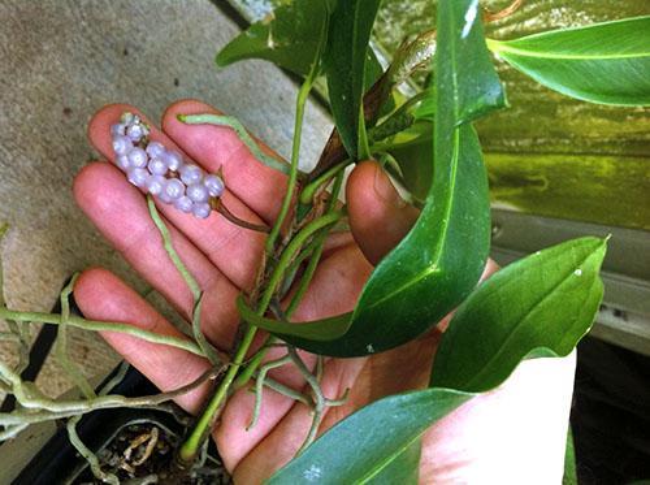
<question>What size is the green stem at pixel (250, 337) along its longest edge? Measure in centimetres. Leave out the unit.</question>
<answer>10.7</answer>
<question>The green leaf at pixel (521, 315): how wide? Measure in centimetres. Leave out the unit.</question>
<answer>3.3</answer>
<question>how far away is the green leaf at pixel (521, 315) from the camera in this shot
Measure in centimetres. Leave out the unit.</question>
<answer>36.7</answer>
